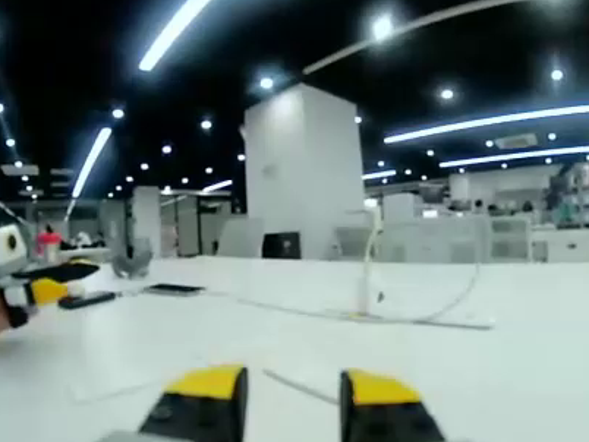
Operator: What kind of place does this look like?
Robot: It looks like a big open indoor workspace, such as an office or a lab.
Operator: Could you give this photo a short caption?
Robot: A gripper with yellow and black fingers faces a white tabletop in a large office with a dark ceiling.
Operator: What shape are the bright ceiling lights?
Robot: Some are long thin strips and others are small round spots.
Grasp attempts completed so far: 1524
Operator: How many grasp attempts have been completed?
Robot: So far, 1524 grasp attempts have been completed.
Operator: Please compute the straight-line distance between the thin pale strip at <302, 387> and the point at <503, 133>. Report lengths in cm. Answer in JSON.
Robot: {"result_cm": 584}
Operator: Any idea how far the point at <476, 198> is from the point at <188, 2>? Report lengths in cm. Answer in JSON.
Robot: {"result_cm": 525}
